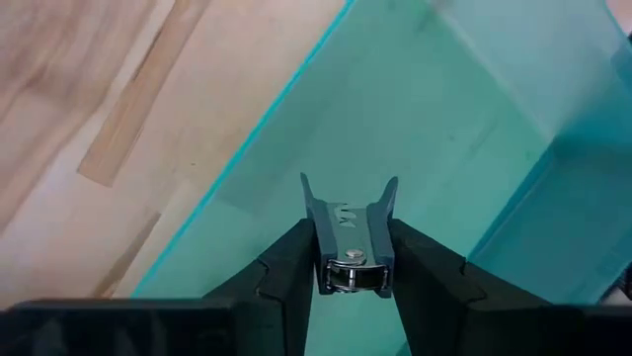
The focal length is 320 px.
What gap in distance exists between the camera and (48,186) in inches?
6.02

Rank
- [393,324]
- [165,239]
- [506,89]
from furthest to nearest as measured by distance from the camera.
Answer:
1. [393,324]
2. [506,89]
3. [165,239]

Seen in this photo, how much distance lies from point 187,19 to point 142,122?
0.053 meters

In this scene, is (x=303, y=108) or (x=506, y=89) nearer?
(x=303, y=108)

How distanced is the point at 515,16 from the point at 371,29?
0.092 m

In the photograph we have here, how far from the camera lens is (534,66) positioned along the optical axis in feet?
0.651

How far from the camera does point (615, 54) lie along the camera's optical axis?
0.210m

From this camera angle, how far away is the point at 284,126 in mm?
171

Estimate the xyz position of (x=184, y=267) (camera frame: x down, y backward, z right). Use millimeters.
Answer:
(48, -179, -75)

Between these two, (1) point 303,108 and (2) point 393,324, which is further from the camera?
(2) point 393,324

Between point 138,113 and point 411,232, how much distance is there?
0.138 metres

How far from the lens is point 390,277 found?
0.087m

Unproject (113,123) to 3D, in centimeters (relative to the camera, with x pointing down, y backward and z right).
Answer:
(-2.8, -15.2, -9.9)

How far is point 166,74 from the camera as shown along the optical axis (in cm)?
15.2

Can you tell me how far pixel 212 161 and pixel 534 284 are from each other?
195 millimetres

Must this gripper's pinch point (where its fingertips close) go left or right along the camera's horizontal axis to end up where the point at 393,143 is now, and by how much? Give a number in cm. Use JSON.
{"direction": "right", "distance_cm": 3.4}

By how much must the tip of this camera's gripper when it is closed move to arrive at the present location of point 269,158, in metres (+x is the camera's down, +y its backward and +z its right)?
(-0.031, -0.065, -0.037)

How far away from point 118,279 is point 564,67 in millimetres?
297

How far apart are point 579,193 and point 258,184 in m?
0.190

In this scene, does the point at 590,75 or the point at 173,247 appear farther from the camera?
the point at 590,75

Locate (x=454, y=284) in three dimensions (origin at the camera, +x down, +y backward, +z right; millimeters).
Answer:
(20, -63, 27)

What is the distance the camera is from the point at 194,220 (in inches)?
6.83

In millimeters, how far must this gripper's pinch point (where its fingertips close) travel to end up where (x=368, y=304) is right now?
127

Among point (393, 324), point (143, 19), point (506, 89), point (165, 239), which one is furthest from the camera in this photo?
point (393, 324)

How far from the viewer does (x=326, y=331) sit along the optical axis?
0.214 m

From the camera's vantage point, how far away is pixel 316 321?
21.0cm

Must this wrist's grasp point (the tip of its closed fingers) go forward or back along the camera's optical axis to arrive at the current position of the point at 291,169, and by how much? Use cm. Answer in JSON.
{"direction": "forward", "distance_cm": 6.9}
